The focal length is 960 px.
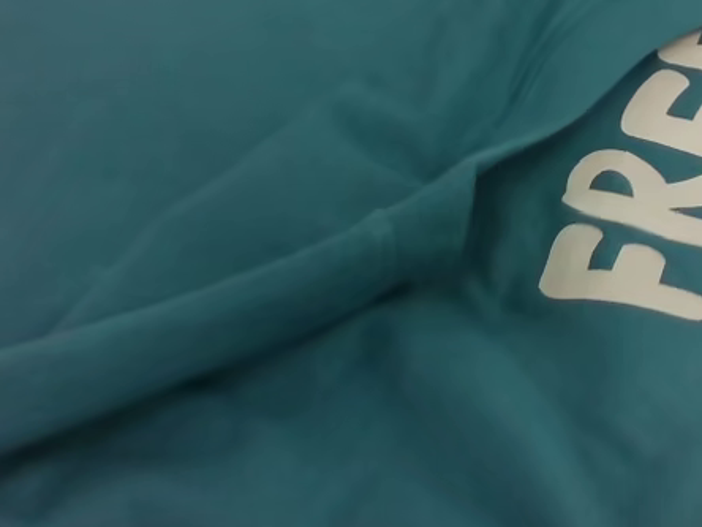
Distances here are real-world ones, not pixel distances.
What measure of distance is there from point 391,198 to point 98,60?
13.3cm

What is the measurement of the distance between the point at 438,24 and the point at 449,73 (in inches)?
1.01

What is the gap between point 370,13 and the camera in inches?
13.73

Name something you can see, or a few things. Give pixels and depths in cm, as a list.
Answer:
- letters (701, 140): 29.7 cm

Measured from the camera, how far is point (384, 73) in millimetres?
327

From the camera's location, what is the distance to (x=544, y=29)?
335 mm

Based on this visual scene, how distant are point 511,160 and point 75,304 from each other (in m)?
0.14

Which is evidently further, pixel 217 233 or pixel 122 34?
pixel 122 34

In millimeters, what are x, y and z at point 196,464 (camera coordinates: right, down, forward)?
(-38, 49, 239)

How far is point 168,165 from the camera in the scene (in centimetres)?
31.4

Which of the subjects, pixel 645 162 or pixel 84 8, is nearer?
pixel 645 162

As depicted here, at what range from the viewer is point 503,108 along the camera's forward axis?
1.028 ft

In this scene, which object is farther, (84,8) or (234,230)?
(84,8)

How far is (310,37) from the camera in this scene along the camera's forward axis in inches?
13.57

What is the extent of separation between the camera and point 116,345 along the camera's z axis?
0.25 metres

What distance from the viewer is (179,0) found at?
36.8 centimetres

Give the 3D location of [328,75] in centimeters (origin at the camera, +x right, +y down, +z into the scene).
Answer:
(-0.8, -6.5, 32.9)

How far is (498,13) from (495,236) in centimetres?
10.1
